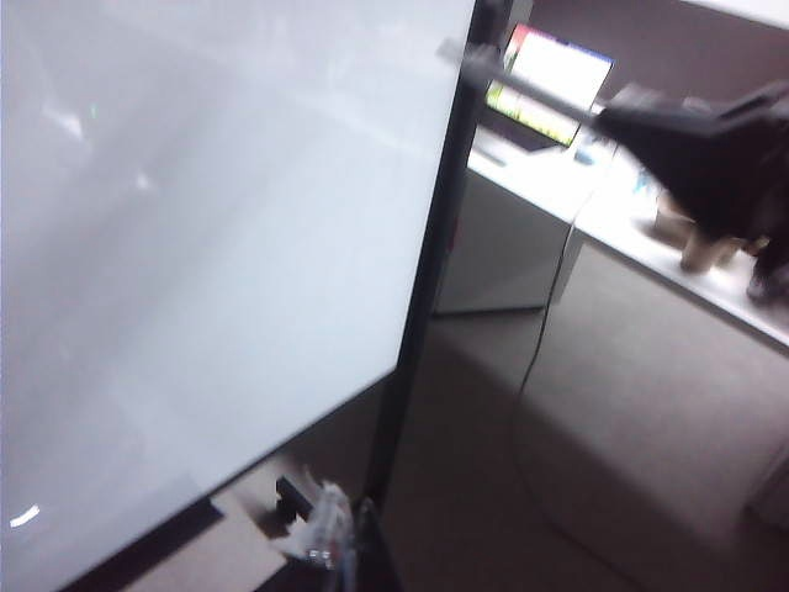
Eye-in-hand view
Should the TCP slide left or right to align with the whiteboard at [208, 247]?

left

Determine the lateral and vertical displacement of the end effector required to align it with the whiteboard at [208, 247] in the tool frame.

left: 149 mm, down: 101 mm

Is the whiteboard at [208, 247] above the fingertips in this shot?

yes

